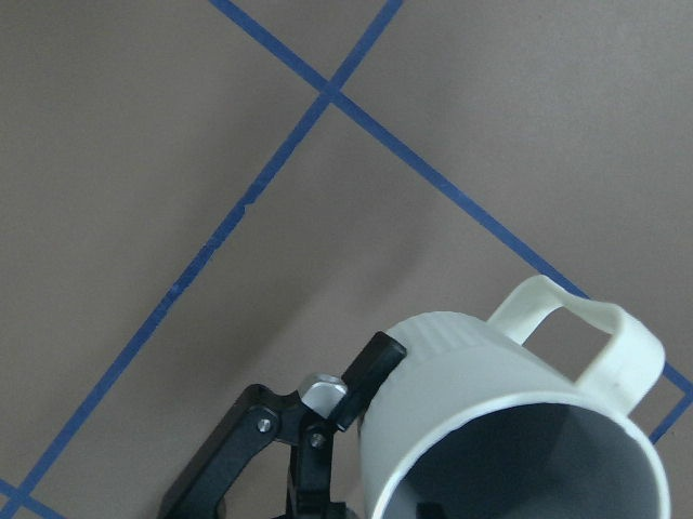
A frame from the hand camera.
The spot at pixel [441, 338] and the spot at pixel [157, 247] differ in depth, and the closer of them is the spot at pixel [441, 338].
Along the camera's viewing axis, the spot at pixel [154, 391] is 39 cm out.
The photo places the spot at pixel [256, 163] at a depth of 37 cm.
